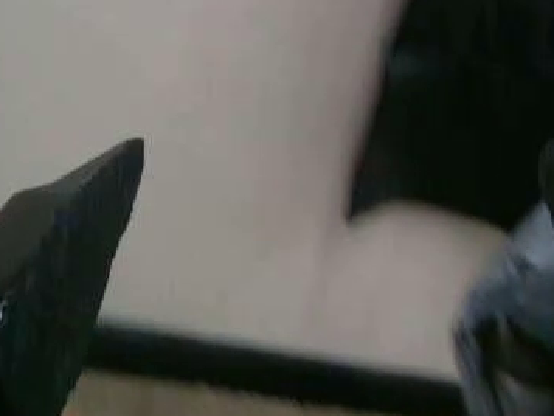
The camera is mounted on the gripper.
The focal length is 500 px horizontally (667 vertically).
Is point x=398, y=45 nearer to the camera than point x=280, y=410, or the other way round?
Point x=398, y=45.
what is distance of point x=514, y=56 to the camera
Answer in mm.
361mm.
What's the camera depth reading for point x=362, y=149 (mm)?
390mm.
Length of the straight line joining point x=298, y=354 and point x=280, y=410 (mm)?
51mm.
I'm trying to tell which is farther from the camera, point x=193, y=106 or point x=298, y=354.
Point x=298, y=354.
